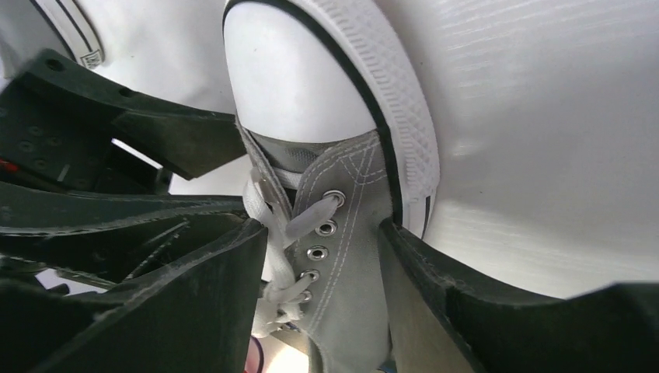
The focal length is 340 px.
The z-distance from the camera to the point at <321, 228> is 14.1 centimeters.
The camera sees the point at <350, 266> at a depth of 15.1 centimeters.
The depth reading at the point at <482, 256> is 15.8 centimeters.
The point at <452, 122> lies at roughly 12.9 centimeters from the camera.
